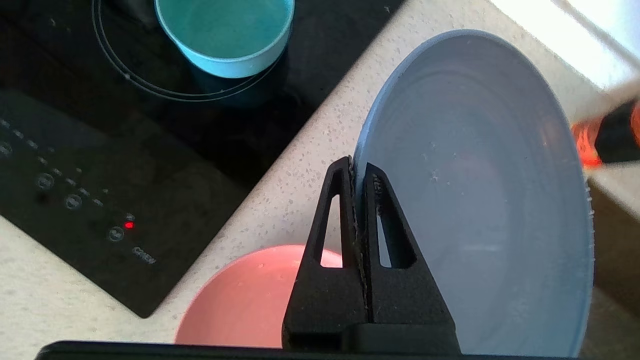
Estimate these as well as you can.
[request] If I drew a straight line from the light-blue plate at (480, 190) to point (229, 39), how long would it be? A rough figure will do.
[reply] Somewhere around 26 cm.
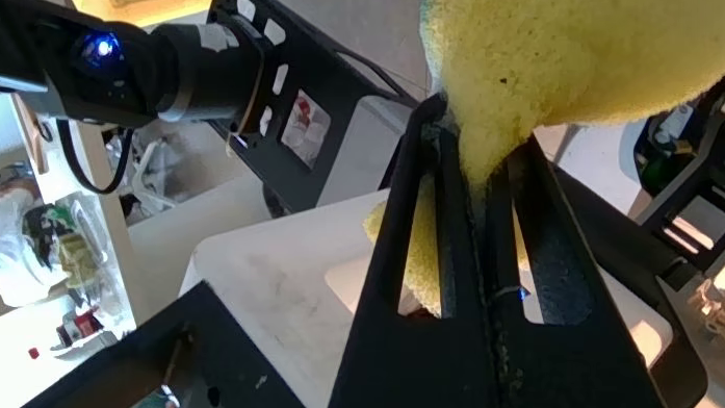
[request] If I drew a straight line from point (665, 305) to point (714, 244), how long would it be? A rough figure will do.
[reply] Somewhere around 52 cm.
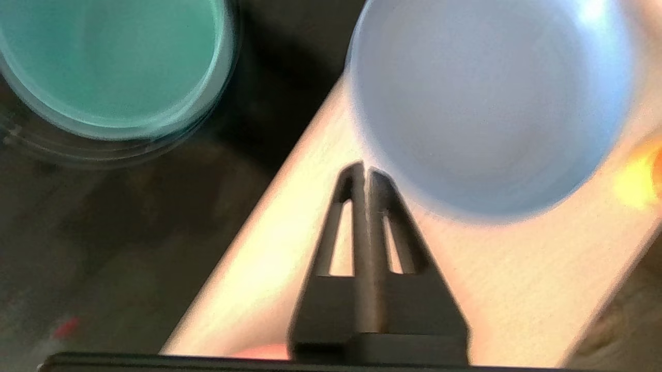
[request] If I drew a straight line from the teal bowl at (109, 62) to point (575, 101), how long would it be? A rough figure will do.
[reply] Somewhere around 33 cm.
